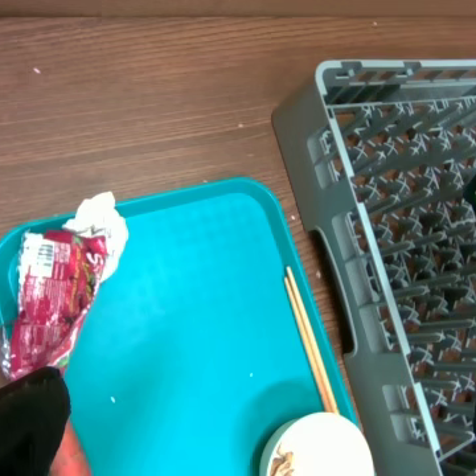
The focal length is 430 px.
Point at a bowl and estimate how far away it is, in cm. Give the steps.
Position in the image: (325, 443)
Edges: (266, 444), (366, 444)
Apparent size = 366 - 266 = 100 px
Physical size ≈ 10.5 cm
Distance from the camera = focal length × physical size / apparent size = 430 × 10.5 / 100 = 45.1 cm
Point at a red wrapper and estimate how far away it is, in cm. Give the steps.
Position in the image: (61, 266)
Edges: (18, 302), (88, 311)
Apparent size = √((88 - 18)² + (311 - 302)²) = 71 px
Physical size ≈ 6.0 cm
Distance from the camera = focal length × physical size / apparent size = 430 × 6.0 / 71 = 36.3 cm
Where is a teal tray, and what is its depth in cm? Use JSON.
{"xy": [189, 352], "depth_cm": 44.2}
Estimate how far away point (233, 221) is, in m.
0.496
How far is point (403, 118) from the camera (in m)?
0.601
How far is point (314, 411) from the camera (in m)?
0.481
